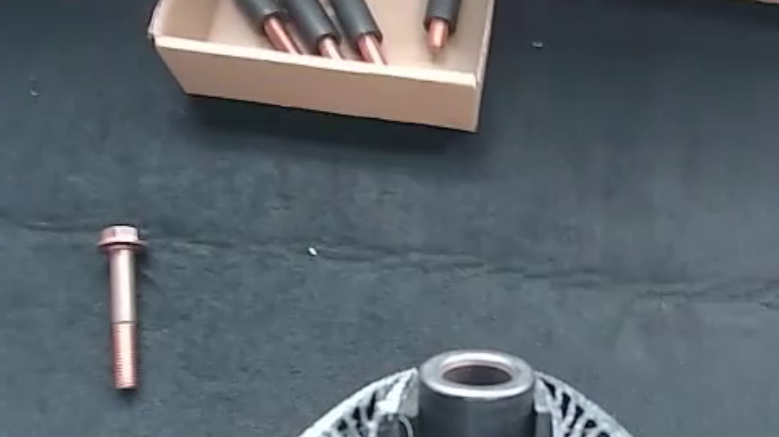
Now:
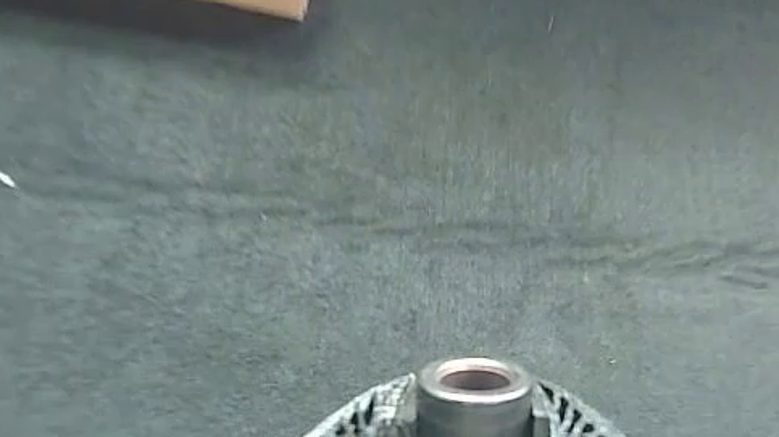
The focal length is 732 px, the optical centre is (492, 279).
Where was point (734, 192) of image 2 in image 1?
[778, 239]
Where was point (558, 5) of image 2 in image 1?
[652, 101]
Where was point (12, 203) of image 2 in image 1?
[315, 265]
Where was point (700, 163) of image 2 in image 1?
[753, 218]
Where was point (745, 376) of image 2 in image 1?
[775, 373]
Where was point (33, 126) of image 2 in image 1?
[322, 216]
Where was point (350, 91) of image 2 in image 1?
[507, 179]
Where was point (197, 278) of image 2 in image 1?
[420, 308]
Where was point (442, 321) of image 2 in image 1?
[567, 335]
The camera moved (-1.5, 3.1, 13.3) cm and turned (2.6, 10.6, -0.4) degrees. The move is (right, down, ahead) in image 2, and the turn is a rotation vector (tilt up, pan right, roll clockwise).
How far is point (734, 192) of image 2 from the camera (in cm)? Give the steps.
In image 1: (778, 239)
Lens distortion: small
Without the rotation = (778, 239) rotated by (-2.6, -10.6, 0.4) degrees = (631, 275)
Disparity in x = 631 - 734 = -103 px
Pixels from centre = 631 - 492 = 139 px
Depth = (focal length · move right - pixels from centre · move ahead) / disparity = (732 · (-1.5) - 139 · 13.3) / (-103) = (-1098 - 1848.7) / (-103) = -2946.7 / (-103) = 28.6 cm
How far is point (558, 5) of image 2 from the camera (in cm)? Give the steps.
In image 1: (652, 101)
Lens distortion: small
Without the rotation = (652, 101) rotated by (-2.6, -10.6, 0.4) degrees = (514, 140)
Disparity in y = 140 - 5 = 135 px
Pixels from centre = 140 - 279 = -139 px
Depth = (focal length · move down - pixels from centre · move ahead) / disparity = (732 · 3.1 - (-139) · 13.3) / 135 = (2269.2 - (-1848.7)) / 135 = 4117.9 / 135 = 30.5 cm
